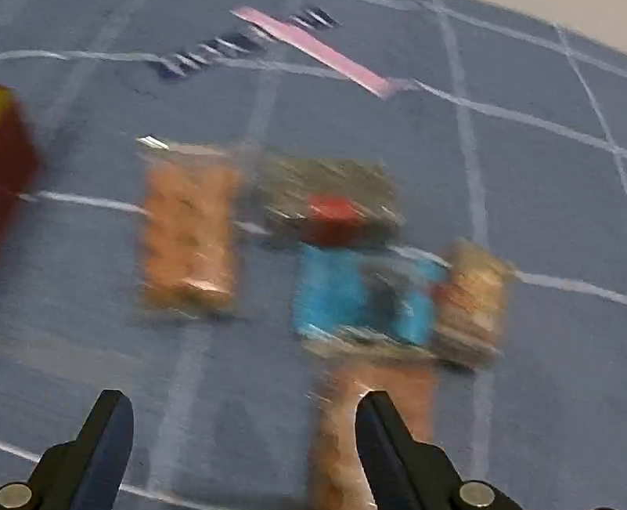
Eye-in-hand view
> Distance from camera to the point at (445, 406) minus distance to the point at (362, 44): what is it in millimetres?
-128 mm
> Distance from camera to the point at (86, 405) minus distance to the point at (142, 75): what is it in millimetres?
-109 mm
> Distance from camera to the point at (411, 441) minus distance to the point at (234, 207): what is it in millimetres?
-122 mm
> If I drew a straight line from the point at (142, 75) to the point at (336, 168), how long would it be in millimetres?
153 mm
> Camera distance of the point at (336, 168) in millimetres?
215 mm
